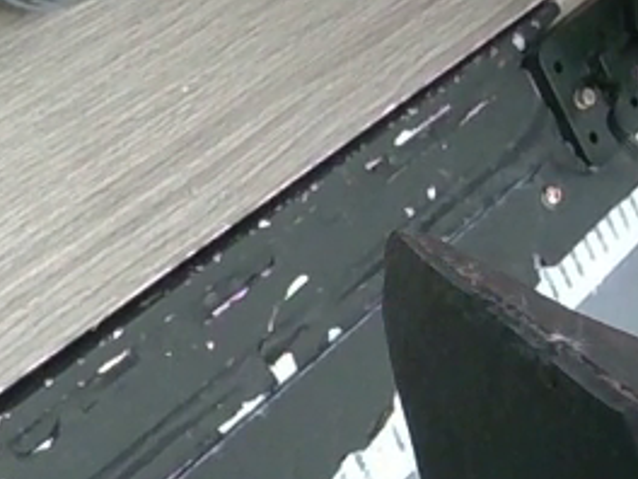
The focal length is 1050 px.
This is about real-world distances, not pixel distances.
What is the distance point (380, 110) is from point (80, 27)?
15.2 centimetres

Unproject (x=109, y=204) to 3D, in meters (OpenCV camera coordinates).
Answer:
(-0.080, -0.013, 0.395)

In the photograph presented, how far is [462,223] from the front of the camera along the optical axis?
50.9 cm

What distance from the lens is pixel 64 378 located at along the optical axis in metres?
0.38

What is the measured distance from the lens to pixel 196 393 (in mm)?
414

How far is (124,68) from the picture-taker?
40.3cm

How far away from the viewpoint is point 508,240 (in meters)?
0.52

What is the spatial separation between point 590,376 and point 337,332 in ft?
1.19

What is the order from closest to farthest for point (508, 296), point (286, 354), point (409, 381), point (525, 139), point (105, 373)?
point (508, 296) → point (409, 381) → point (105, 373) → point (286, 354) → point (525, 139)

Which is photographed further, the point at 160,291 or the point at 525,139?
the point at 525,139

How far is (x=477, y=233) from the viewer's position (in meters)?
0.51

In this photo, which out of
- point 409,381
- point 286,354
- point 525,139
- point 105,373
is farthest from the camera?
point 525,139

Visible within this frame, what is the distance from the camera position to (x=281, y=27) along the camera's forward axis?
45.3cm

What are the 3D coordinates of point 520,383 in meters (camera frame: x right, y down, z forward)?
(0.019, 0.014, 0.111)

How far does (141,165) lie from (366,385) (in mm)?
137

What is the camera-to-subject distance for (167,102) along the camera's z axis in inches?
16.30

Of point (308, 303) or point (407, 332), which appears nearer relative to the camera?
point (407, 332)

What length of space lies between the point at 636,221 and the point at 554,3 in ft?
0.39

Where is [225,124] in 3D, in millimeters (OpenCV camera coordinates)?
(-39, -47, 431)

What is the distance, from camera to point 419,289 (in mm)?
140

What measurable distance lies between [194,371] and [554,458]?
319 millimetres

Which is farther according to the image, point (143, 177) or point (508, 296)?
point (143, 177)

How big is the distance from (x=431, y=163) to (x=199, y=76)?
128mm
